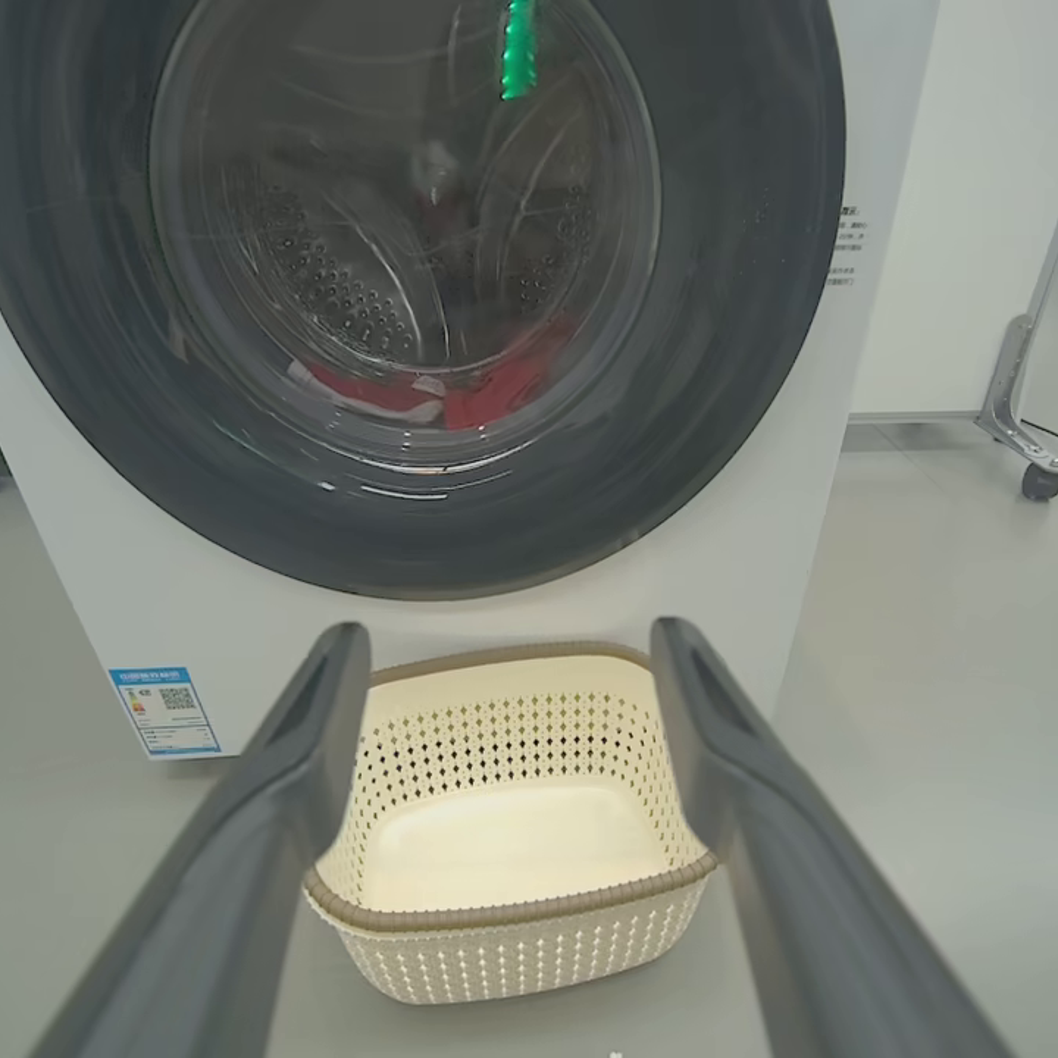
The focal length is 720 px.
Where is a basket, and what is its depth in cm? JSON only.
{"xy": [506, 883], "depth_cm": 52.4}
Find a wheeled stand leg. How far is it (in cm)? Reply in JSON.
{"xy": [997, 420], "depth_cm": 106.7}
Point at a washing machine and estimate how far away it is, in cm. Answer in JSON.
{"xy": [401, 266], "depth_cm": 46.4}
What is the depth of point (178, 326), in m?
0.42
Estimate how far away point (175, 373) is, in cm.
42.4
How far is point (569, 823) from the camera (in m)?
0.57
